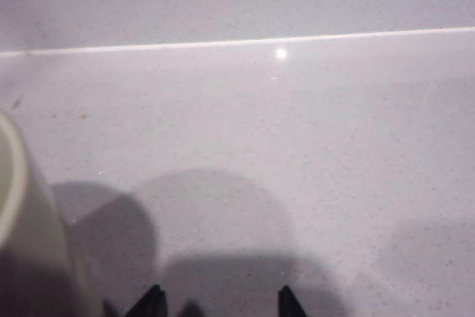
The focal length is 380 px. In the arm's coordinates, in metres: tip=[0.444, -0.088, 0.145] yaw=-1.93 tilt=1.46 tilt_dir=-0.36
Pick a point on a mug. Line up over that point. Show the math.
Mug: at (21, 254)
Going straight down, the gripper lands: below the image
Offset right in the image ≈ -0.038 m
Offset up in the image ≈ -0.007 m (as if seen from straight overhead; perspective puts the point's pixel above the landing spot)
Image right, in the arm's axes = (cos(yaw), sin(yaw)) = (cos(-1.93), sin(-1.93)) = (-0.352, -0.936)
Image up, in the arm's axes = (-sin(yaw), cos(yaw)) = (0.936, -0.352)
Move = offset right · image right + offset up · image up = -0.038 · (-0.352, -0.936) + (-0.007) · (0.936, -0.352) = (0.007, 0.038) m
Goal = tip + move = (0.444, -0.088) + (0.007, 0.038) = (0.451, -0.050) m
Length of the move = √(0.007² + 0.038²) = 0.039 m
Lined up before moving (within 0.02 m)? 0.039 ≥ 0.02, so no
